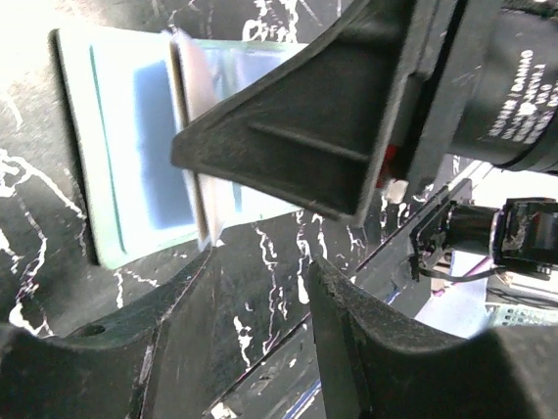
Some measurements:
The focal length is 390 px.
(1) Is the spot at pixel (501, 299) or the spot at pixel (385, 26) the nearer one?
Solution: the spot at pixel (385, 26)
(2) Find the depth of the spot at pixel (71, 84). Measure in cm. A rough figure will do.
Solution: around 15 centimeters
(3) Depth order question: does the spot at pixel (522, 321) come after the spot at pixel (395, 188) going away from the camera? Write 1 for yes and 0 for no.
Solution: 1
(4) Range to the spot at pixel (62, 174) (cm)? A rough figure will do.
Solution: around 16 centimeters
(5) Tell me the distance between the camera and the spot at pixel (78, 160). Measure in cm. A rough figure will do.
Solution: around 16 centimeters
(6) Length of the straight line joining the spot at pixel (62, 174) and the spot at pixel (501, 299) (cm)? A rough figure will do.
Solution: around 85 centimeters
